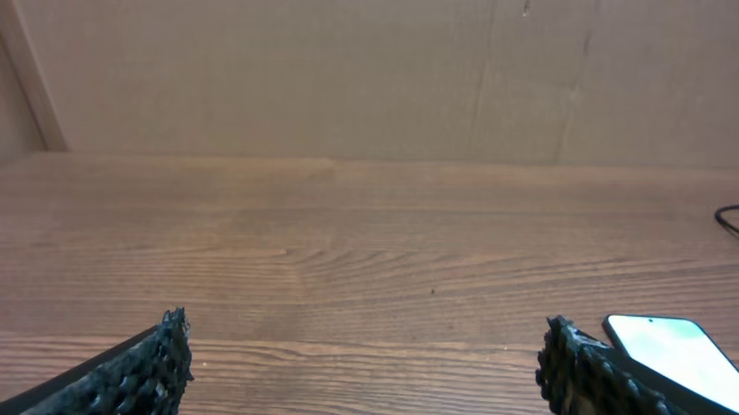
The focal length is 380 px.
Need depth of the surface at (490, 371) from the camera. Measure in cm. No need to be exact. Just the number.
28

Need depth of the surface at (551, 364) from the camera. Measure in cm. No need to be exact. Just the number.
10

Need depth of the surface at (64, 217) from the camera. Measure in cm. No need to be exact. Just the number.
45

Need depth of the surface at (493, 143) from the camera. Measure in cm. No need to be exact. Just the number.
61

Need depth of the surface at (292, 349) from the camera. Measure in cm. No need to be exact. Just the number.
29

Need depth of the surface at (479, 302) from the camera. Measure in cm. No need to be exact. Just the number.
34

